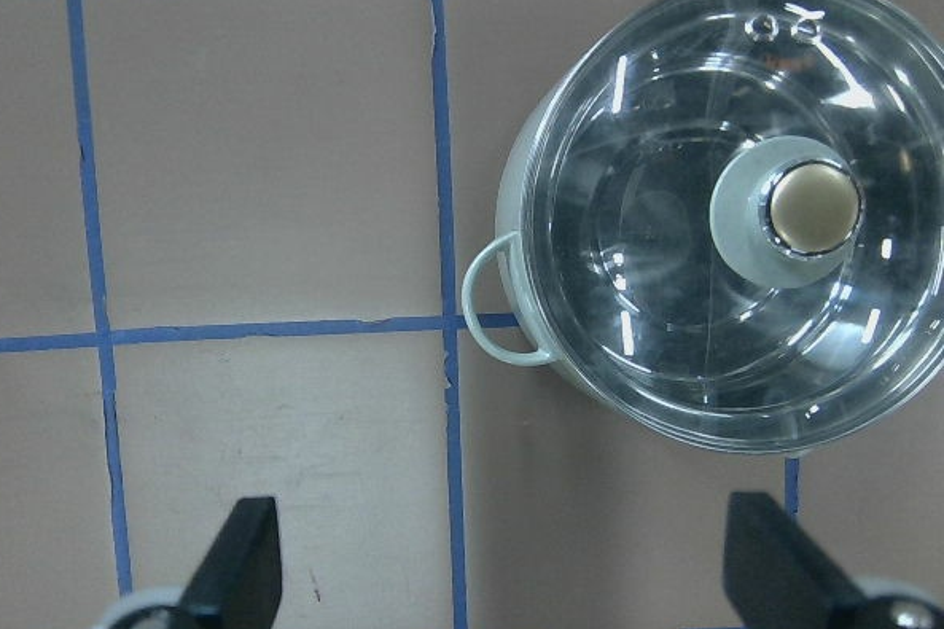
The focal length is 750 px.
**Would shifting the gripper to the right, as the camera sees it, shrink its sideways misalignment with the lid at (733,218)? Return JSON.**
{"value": "yes"}

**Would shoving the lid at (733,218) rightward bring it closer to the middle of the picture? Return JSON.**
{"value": "no"}

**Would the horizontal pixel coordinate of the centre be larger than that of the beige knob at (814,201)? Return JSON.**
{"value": "no"}

